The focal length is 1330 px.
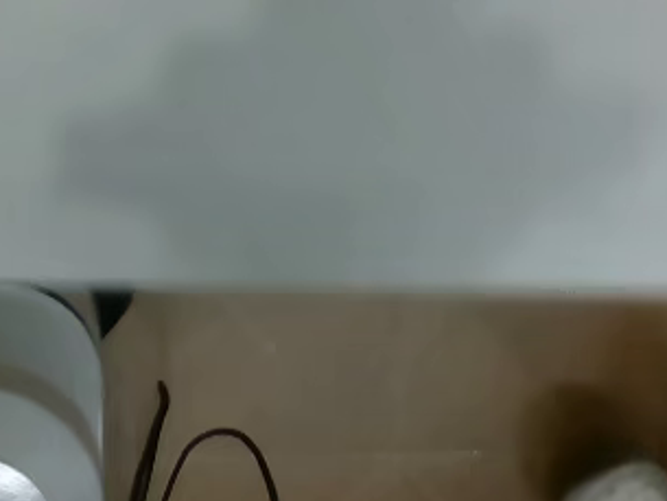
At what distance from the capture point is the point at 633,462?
1.03 metres

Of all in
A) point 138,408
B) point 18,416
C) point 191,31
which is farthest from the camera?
point 138,408

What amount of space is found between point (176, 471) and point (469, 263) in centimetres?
63.7

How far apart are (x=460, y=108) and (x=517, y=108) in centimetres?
1.6

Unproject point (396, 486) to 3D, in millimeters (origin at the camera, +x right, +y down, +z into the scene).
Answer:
(48, 180, 1021)

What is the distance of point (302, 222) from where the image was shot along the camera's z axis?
1.234 ft

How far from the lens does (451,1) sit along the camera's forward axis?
0.36m

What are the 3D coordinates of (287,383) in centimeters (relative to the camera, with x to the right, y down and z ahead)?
(-3.4, 9.9, 98.0)

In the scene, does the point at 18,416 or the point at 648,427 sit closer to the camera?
the point at 18,416

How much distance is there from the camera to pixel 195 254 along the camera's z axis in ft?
1.22

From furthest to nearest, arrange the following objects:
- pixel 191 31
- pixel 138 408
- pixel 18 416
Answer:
pixel 138 408, pixel 18 416, pixel 191 31

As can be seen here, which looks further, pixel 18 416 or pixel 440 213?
pixel 18 416

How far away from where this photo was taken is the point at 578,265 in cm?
39.5

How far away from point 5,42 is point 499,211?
0.15 meters

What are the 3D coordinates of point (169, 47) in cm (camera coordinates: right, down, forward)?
(-4.4, -5.5, 35.5)

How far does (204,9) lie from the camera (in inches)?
13.94

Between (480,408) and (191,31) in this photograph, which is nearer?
(191,31)

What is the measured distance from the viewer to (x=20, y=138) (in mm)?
354

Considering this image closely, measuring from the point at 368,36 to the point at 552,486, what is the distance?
2.418ft

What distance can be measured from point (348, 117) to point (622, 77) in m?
0.08

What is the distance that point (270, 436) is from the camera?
990mm

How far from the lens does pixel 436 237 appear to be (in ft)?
1.26

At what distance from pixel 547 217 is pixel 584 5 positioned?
0.06 metres
